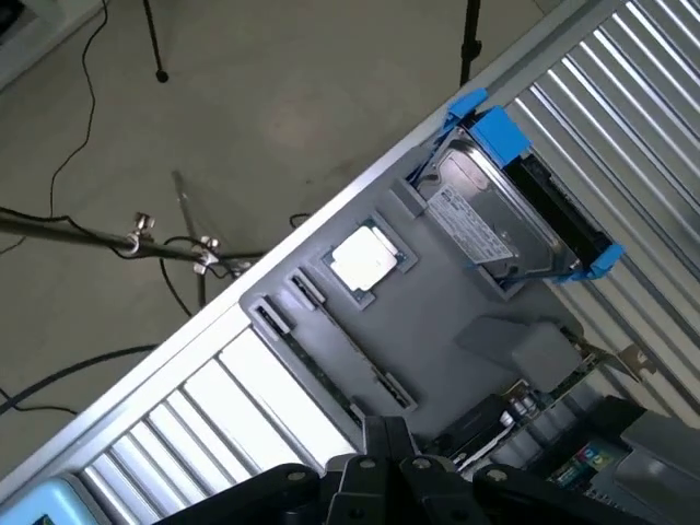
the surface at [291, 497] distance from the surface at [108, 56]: 151 cm
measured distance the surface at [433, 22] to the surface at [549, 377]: 133 cm
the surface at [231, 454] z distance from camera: 36 cm
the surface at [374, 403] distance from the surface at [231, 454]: 13 cm
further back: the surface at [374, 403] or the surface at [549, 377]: the surface at [374, 403]
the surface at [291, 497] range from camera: 10 cm
